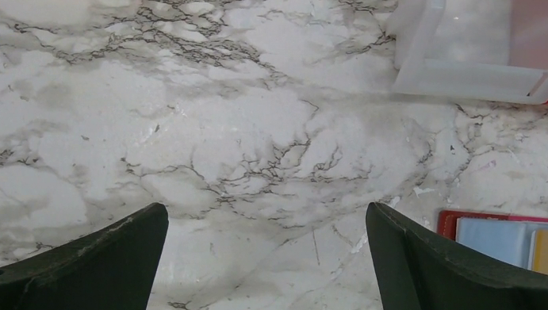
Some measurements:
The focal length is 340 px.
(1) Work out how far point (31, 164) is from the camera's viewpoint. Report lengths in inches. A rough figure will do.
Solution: 11 inches
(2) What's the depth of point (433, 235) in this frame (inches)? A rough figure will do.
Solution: 4 inches
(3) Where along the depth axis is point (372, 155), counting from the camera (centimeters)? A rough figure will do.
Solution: 28 centimeters
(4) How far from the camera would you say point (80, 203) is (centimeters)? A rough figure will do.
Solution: 27 centimeters
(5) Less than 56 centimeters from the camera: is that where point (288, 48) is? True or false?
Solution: True
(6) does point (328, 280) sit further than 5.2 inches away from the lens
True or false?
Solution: True
